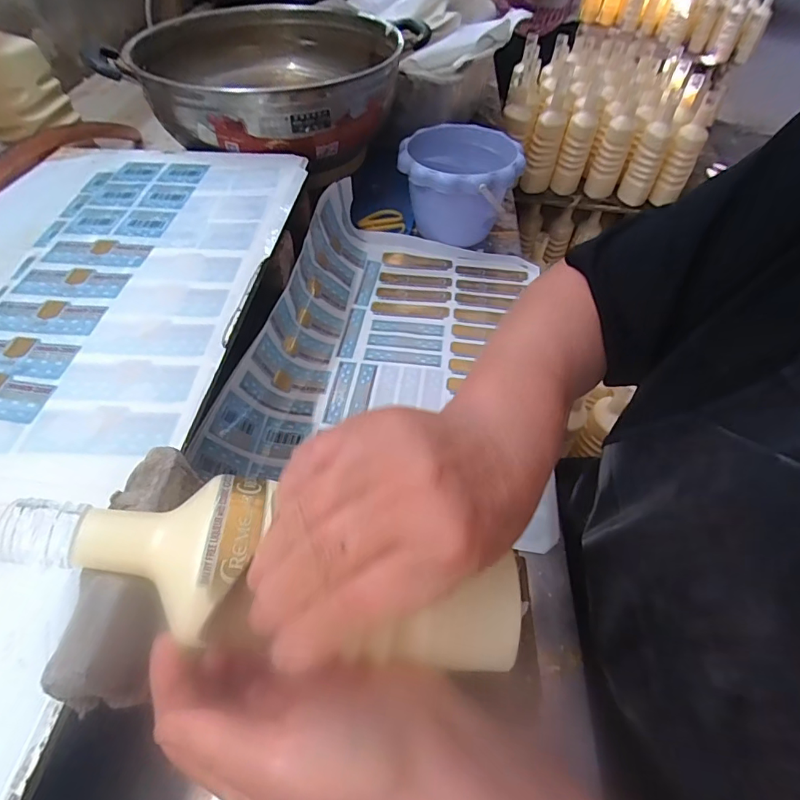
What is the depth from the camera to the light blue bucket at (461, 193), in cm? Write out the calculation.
Edges: (397, 167), (524, 167)
Real span across the view ≈ 17.1 cm
Span in the image = 524 − 397 = 127 px
Focal length ≈ 470 px
Depth = focal length × real span ÷ span in the image = 470 × 17.1 ÷ 127 = 63.3 cm
